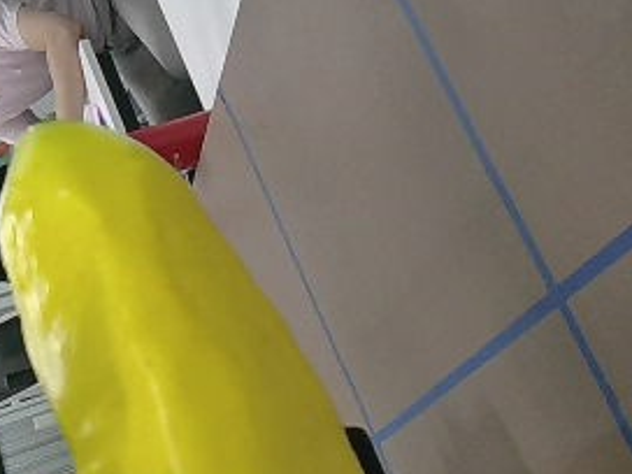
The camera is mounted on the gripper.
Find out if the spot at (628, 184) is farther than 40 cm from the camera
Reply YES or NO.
YES.
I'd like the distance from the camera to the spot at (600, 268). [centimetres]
Around 60.6 cm.
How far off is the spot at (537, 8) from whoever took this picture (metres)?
Around 0.584 m.
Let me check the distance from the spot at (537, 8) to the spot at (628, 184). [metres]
Around 0.106 m.
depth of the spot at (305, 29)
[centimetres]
Around 87.2 cm.
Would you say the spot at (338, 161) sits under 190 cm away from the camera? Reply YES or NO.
YES.
